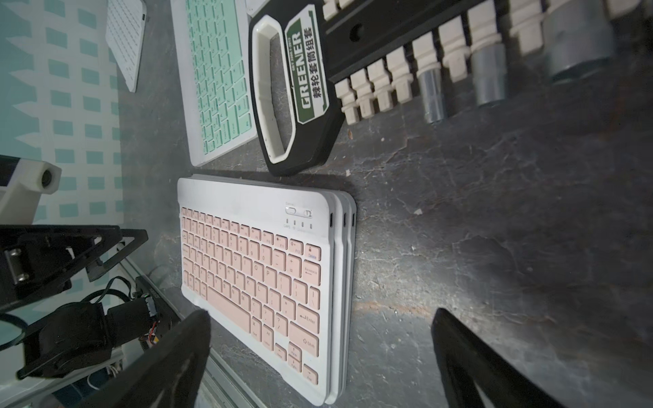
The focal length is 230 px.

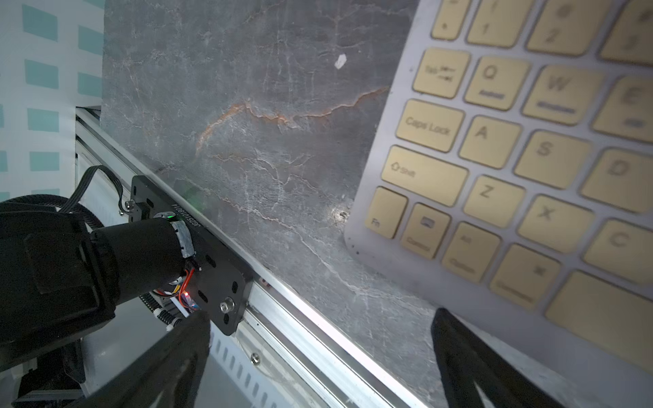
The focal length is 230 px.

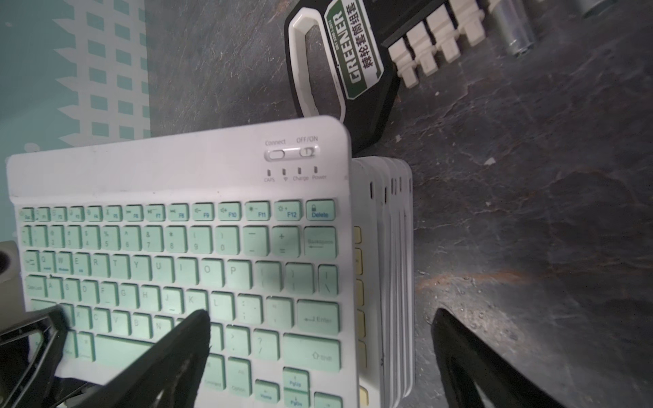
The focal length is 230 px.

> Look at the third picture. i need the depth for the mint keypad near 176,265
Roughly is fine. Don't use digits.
Thirteen centimetres.
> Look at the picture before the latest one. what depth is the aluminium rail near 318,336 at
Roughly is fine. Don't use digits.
Seventeen centimetres.
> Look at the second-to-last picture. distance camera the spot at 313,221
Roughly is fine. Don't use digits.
Sixteen centimetres.
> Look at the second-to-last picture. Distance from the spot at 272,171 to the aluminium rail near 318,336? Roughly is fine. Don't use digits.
Twelve centimetres.
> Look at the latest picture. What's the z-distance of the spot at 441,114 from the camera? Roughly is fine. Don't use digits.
Fourteen centimetres.
